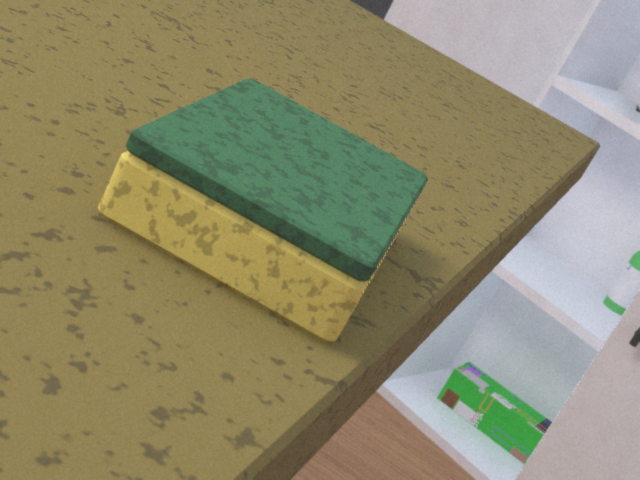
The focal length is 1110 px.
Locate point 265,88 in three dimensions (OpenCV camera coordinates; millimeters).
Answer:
(-19, -52, 379)

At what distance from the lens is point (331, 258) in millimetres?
278

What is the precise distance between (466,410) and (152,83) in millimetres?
1628

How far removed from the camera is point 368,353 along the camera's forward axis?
11.58 inches

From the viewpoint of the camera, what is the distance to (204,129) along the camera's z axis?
1.013 ft

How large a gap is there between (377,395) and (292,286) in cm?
167.9

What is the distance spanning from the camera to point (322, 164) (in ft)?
1.088

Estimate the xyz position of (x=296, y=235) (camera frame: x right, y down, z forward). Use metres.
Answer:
(-0.006, -0.001, 0.278)

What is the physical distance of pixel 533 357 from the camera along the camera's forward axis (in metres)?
2.038

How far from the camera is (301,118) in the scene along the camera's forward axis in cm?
36.6

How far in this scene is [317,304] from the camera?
0.282m

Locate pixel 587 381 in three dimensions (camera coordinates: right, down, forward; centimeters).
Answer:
(38.1, 20.2, 158.9)

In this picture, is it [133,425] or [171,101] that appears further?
[171,101]

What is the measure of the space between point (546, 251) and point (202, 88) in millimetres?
1633

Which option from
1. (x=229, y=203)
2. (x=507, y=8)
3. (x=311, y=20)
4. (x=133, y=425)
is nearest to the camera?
(x=133, y=425)

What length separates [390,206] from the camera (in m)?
0.326

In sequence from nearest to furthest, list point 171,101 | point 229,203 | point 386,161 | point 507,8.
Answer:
point 229,203 < point 386,161 < point 171,101 < point 507,8

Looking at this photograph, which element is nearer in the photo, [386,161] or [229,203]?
[229,203]

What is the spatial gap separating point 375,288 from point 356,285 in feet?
0.192

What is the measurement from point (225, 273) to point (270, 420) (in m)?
0.056

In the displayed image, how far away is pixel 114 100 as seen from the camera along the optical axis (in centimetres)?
37.8

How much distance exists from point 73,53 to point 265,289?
16.2 cm

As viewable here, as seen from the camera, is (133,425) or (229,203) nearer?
(133,425)
